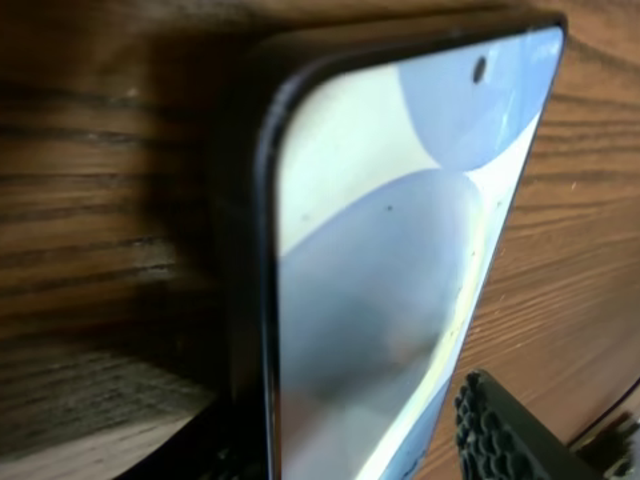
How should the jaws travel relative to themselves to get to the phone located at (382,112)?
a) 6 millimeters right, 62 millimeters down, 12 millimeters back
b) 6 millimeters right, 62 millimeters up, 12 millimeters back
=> b
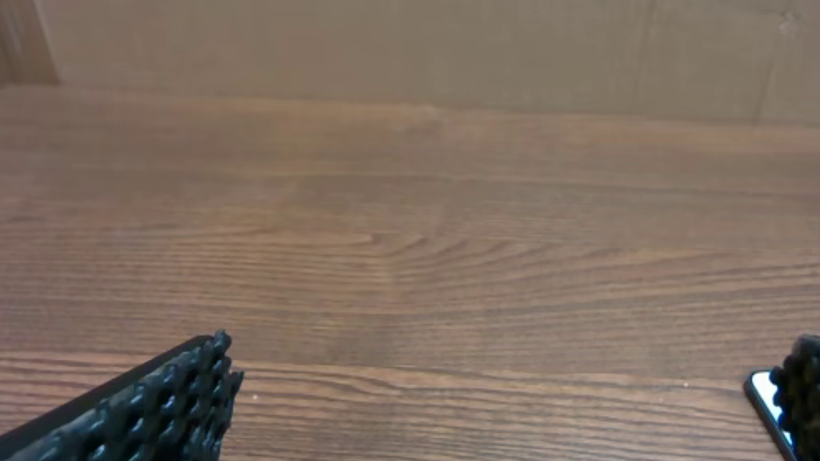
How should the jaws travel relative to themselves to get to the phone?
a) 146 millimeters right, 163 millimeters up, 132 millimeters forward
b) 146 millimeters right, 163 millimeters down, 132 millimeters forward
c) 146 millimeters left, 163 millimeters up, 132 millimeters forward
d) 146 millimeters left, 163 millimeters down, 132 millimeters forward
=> b
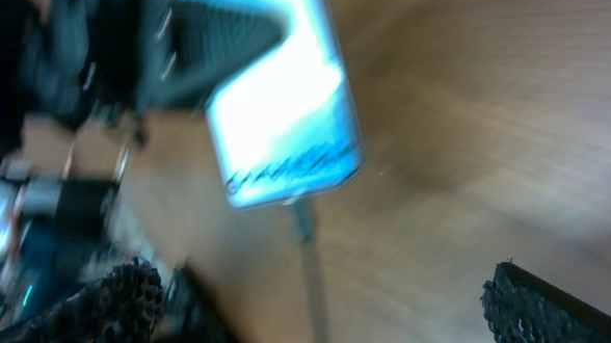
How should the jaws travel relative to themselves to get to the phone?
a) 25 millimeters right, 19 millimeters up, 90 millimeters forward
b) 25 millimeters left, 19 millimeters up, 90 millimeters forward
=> b
